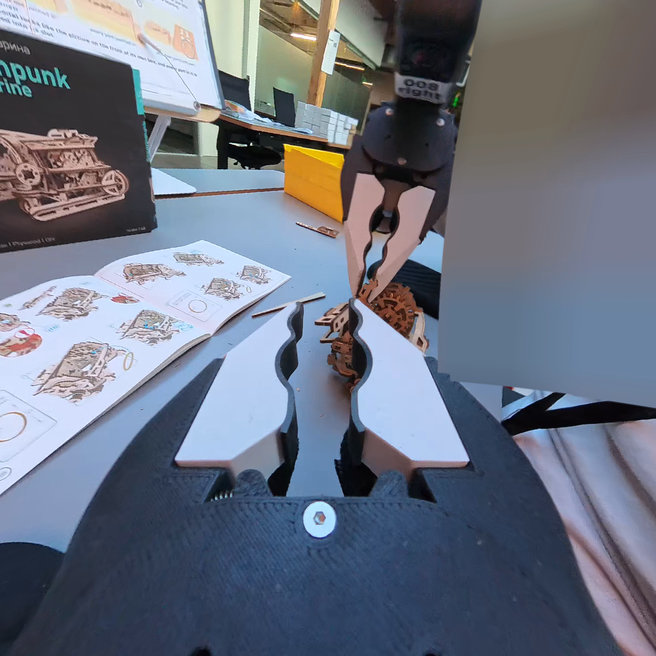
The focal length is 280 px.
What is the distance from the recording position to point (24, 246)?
0.277m

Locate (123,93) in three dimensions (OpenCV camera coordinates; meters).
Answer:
(-0.205, -0.235, 0.276)

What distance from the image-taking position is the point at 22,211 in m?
0.263

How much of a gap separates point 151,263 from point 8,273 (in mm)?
110

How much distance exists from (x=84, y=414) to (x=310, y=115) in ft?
11.943

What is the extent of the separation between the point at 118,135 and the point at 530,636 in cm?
43.1

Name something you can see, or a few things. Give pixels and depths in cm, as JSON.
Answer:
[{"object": "table", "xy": [230, 220], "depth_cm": 47.7}, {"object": "instruction booklet", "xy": [117, 319], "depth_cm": 22.4}, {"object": "thin wooden strip", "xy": [312, 298], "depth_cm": 33.4}, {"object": "shiny metal screw", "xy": [319, 519], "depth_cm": 5.2}, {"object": "kit box", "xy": [67, 142], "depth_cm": 26.2}]

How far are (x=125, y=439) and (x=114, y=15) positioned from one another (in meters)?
0.534

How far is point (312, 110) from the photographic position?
2933mm

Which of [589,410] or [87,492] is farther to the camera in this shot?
[589,410]

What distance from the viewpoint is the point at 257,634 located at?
0.126 ft

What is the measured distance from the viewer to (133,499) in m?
0.057

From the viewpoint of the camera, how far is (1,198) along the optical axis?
248mm

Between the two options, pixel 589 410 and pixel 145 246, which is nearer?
pixel 589 410

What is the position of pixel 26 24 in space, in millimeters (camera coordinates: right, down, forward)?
(-326, -328, 297)

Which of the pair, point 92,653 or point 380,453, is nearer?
point 92,653

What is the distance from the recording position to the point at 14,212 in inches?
10.20

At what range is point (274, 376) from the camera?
8.7cm
